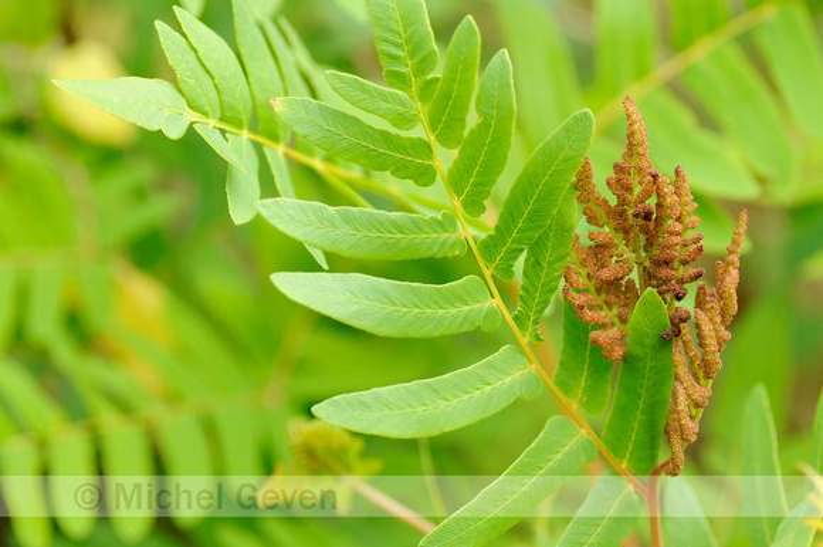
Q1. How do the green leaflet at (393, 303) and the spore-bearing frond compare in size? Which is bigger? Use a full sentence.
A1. Out of the green leaflet at (393, 303) and the spore-bearing frond, the one that is bigger in person is the spore-bearing frond.

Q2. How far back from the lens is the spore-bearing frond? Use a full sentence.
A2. The camera is separated from the spore-bearing frond by 25.5 centimetres.

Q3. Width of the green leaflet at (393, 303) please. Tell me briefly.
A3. In reality, the green leaflet at (393, 303) is 1.1 centimetres wide.

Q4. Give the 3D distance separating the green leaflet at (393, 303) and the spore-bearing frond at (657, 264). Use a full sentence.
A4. From the green leaflet at (393, 303) to the spore-bearing frond at (657, 264) it is 5.9 centimetres.

